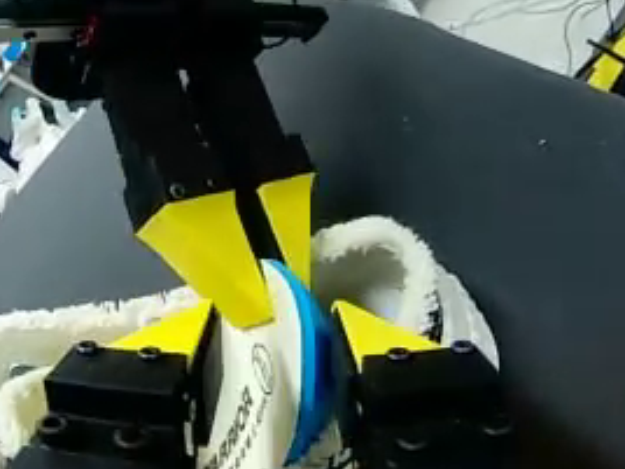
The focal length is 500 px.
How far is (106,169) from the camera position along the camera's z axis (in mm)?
431

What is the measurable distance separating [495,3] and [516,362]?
4.984ft

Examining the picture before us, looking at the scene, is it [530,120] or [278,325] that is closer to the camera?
[278,325]

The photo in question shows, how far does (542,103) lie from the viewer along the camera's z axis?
0.567 feet

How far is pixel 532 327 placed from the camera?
0.138m

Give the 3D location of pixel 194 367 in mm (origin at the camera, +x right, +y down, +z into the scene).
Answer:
(-25, 29, 102)

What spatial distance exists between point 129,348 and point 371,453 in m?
0.056

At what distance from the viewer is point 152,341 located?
10.6 cm

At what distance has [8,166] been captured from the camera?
3197mm

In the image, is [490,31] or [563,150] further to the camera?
[490,31]

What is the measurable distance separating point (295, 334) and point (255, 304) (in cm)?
1.6

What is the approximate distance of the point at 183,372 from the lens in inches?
3.69

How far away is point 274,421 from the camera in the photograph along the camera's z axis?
107 millimetres

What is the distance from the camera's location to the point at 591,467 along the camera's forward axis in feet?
0.350

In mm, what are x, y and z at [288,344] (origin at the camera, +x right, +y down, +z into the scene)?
(-5, 26, 115)

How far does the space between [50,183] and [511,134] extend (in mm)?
537

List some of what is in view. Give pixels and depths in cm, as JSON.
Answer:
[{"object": "insole", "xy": [255, 397], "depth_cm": 11.2}]

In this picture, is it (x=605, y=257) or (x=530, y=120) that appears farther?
(x=530, y=120)
